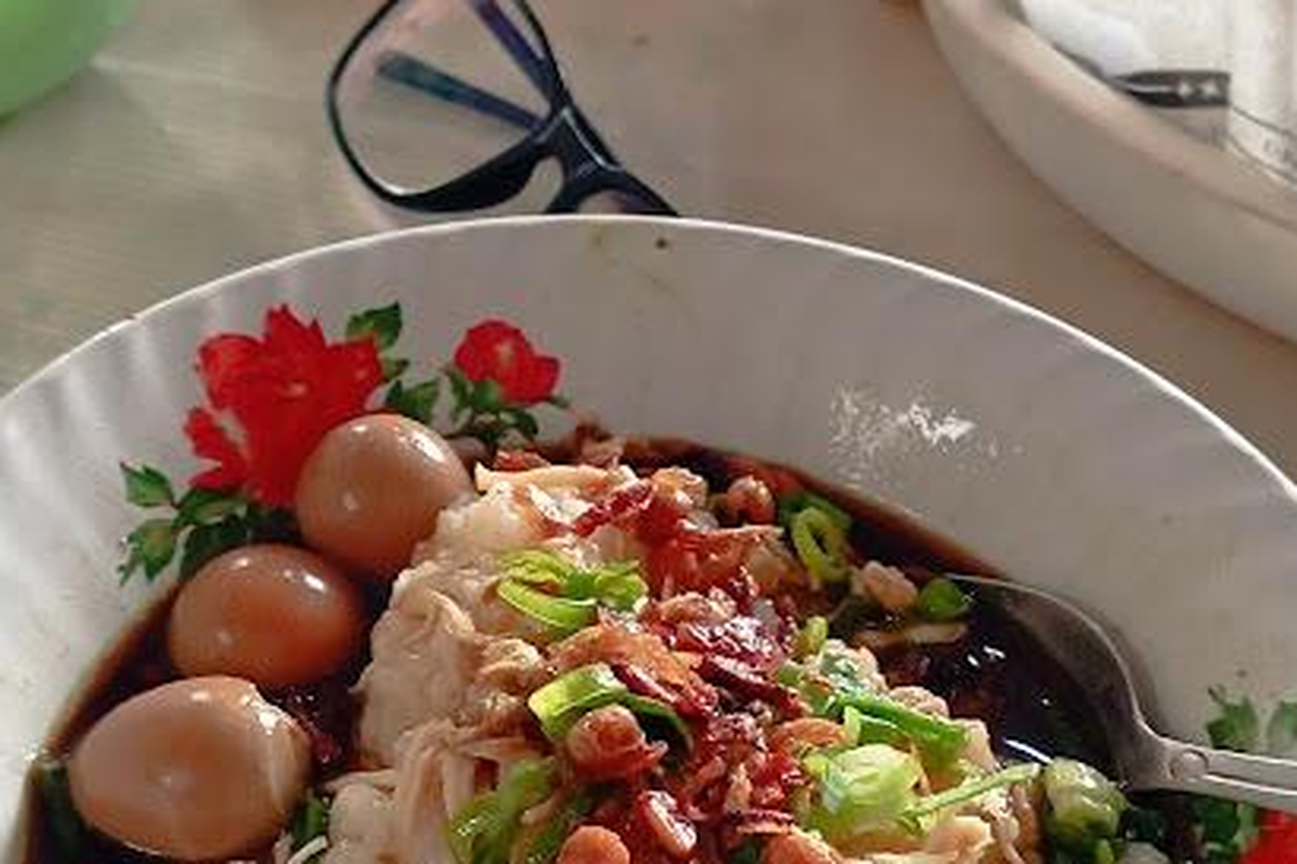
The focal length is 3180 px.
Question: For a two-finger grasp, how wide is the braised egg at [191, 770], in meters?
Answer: 0.025 meters

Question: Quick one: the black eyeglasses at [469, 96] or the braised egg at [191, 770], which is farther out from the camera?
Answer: the black eyeglasses

